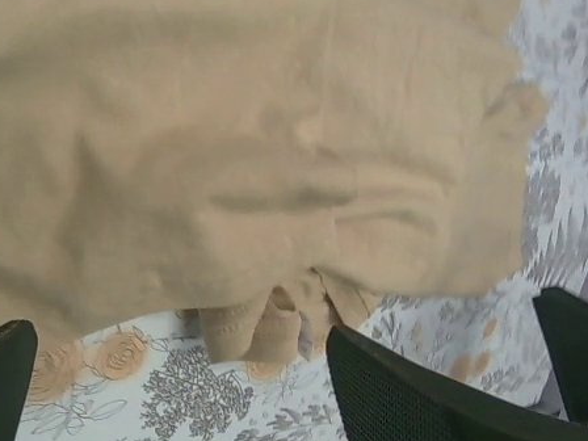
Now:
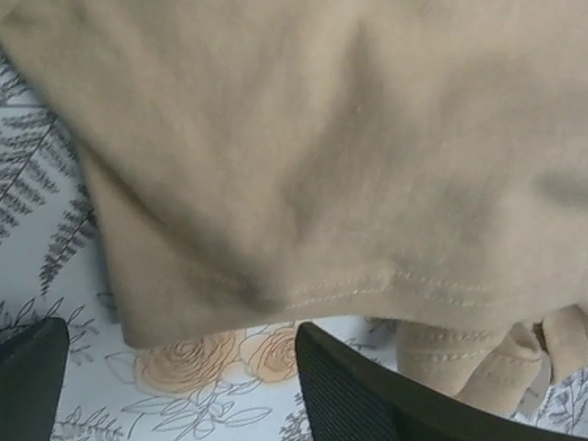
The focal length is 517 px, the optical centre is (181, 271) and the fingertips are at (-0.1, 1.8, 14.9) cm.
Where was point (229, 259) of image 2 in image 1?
[38, 292]
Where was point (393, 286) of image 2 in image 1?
[163, 287]
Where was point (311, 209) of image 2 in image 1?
[79, 247]
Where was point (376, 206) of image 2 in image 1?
[119, 237]
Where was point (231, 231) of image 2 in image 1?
[32, 273]
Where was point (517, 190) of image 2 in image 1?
[203, 210]
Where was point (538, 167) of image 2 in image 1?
[206, 193]
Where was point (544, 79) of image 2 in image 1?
[203, 139]
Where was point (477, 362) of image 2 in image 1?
[252, 328]
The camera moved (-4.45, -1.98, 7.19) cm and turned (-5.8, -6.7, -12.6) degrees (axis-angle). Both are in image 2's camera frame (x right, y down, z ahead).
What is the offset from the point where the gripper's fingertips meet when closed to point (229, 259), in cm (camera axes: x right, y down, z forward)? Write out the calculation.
In image 1: (38, 292)
Lens distortion: small
Without the rotation = (38, 292) rotated by (5.8, 6.7, 12.6) degrees = (105, 216)
Parallax in x = 105 − 229 = -124 px
Pixels from centre = 105 − 181 = -76 px
Depth = (focal length × move right − pixels from centre × move ahead) / parallax = (517 × (-4.45) − (-76) × 7.19) / (-124) = (-2300.65 − (-546.44)) / (-124) = -1754.21 / (-124) = 14.1 cm
Right of the camera = (x − centre x) × depth / focal length = (229 − 181) × 14.1 / 517 = 1.3 cm
Down from the camera = (y − centre y) × depth / focal length = (259 − 271) × 14.1 / 517 = -0.3 cm
Offset = (right, down, depth) − fingertips = (1.3, -0.3, 14.1) − (-0.1, 1.8, 14.9) = (1.4, -2.1, -0.8) cm
Would closing now pinch that exact spot? no
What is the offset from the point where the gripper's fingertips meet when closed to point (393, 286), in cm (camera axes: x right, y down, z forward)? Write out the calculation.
In image 1: (163, 287)
Lens distortion: small
Without the rotation = (163, 287) rotated by (5.8, 6.7, 12.6) degrees = (226, 237)
Parallax in x = 226 − 393 = -167 px
Pixels from centre = 226 − 181 = 45 px
Depth = (focal length × move right − pixels from centre × move ahead) / parallax = (517 × (-4.45) − 45 × 7.19) / (-167) = (-2300.65 − 323.55) / (-167) = -2624.2 / (-167) = 15.7 cm
Right of the camera = (x − centre x) × depth / focal length = (393 − 181) × 15.7 / 517 = 6.4 cm
Down from the camera = (y − centre y) × depth / focal length = (286 − 271) × 15.7 / 517 = 0.5 cm
Offset = (right, down, depth) − fingertips = (6.4, 0.5, 15.7) − (-0.1, 1.8, 14.9) = (6.5, -1.3, 0.8) cm
Would closing now pinch that exact spot? no
